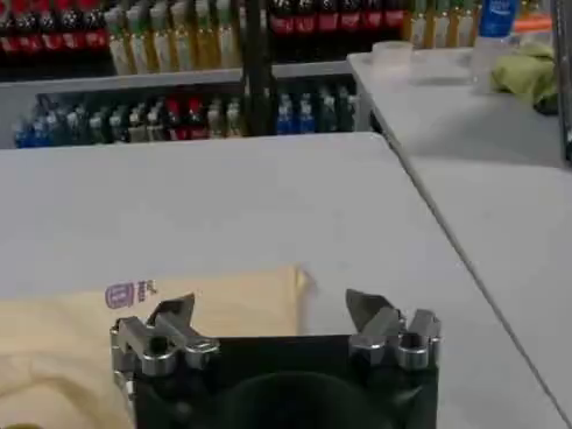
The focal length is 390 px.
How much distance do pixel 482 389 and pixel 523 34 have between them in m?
0.932

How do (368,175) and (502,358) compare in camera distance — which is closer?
(502,358)

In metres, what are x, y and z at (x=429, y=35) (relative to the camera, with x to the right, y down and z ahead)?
(0.464, -0.581, 1.290)

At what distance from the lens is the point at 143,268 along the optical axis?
0.375m

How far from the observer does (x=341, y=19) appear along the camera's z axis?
126.0 cm

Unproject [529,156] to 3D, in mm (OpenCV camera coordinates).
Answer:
(343, -81, 564)

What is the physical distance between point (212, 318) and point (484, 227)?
0.301 m

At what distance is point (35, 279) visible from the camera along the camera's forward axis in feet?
1.192

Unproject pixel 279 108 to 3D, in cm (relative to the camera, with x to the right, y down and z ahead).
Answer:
(-2.8, -37.9, 140.4)

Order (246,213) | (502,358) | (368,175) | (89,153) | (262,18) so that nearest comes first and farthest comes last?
(502,358)
(246,213)
(368,175)
(89,153)
(262,18)

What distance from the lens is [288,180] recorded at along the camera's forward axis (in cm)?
51.9

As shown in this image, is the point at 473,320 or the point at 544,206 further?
the point at 544,206

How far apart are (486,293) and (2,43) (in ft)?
5.084

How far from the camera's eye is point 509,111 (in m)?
0.720

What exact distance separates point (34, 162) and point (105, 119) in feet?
2.960

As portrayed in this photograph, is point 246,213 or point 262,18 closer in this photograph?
point 246,213

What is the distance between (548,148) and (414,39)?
2.808 ft

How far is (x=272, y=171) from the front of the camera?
0.539 m

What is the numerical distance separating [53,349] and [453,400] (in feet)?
0.997

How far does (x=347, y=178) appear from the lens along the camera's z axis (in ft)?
1.702

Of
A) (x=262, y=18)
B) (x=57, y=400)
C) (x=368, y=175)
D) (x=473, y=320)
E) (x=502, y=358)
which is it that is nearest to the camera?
(x=57, y=400)

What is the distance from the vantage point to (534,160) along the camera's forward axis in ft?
1.814

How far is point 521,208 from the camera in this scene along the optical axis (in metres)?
0.455
